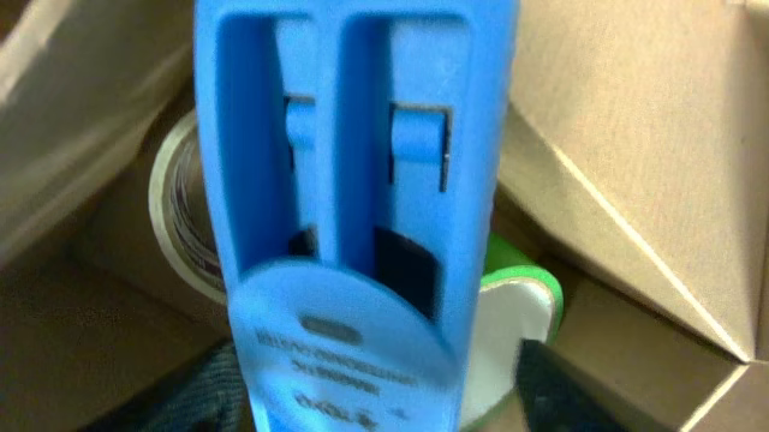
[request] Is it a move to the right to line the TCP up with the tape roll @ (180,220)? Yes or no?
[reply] no
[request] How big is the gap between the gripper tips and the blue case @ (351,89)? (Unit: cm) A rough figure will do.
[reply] 6 cm
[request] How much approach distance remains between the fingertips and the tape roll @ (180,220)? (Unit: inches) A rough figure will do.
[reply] 3 in
